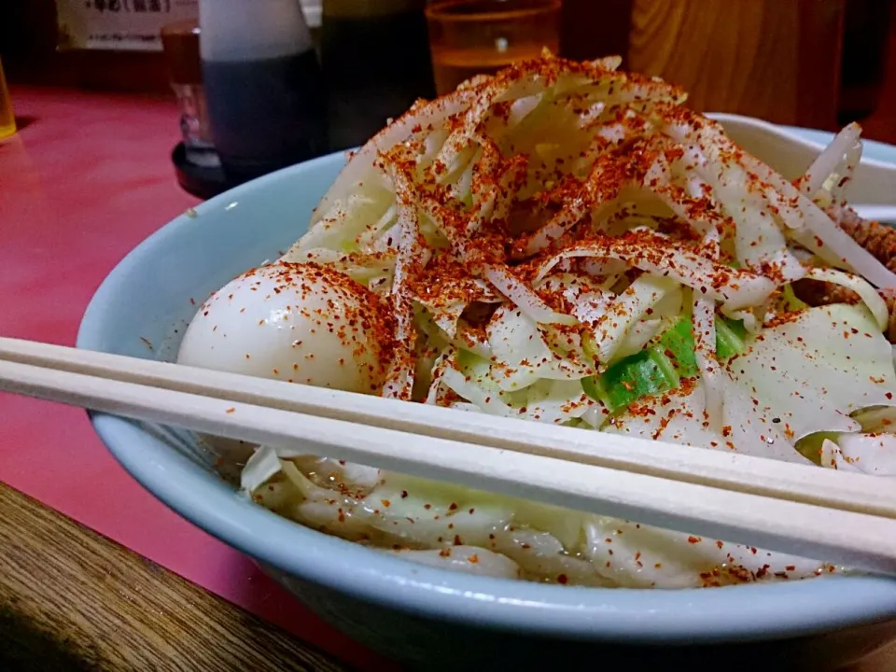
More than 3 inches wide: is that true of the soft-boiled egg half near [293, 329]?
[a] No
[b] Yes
[a]
